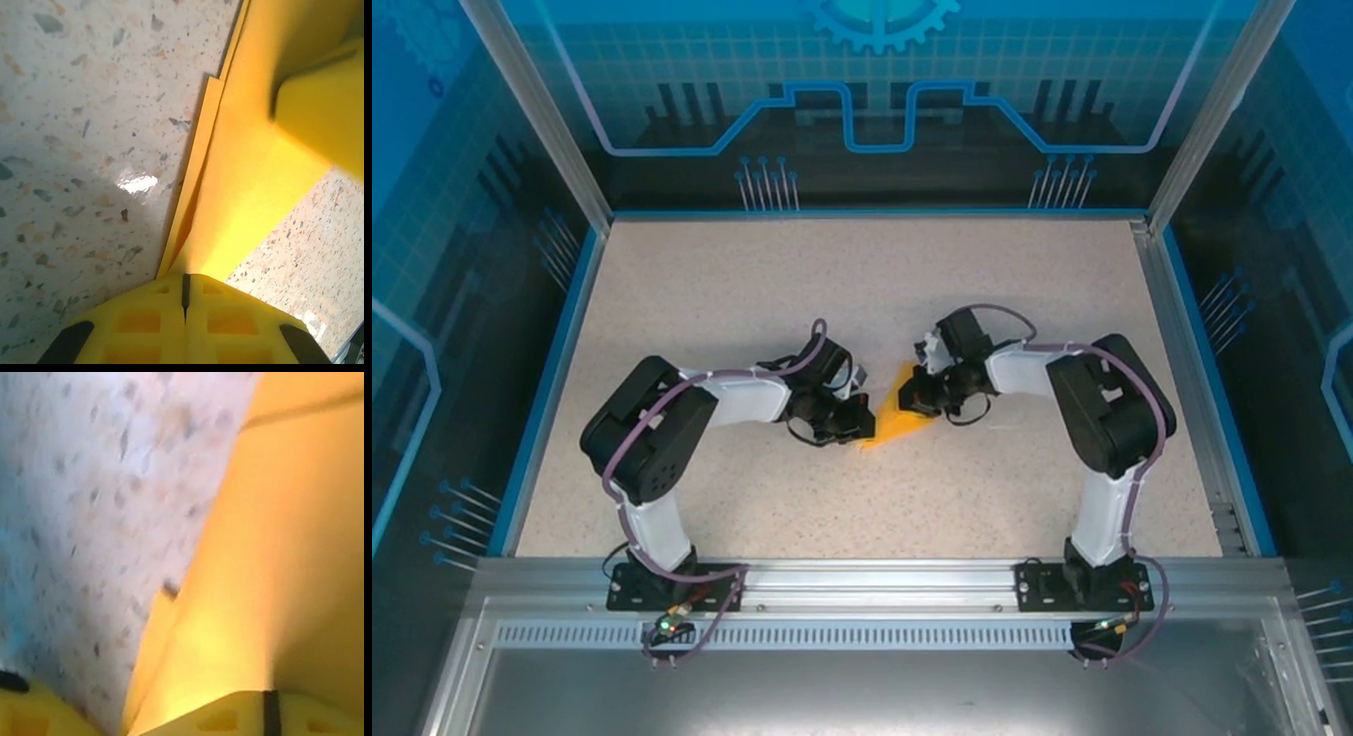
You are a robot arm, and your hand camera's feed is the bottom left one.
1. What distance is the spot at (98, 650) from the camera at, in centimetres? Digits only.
14.2
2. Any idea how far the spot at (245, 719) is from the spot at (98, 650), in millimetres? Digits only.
67
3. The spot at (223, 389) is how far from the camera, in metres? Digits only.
0.082
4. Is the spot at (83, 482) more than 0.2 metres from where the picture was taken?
No.
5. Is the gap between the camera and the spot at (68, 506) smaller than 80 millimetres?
No.
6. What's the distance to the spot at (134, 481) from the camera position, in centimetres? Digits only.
10.7
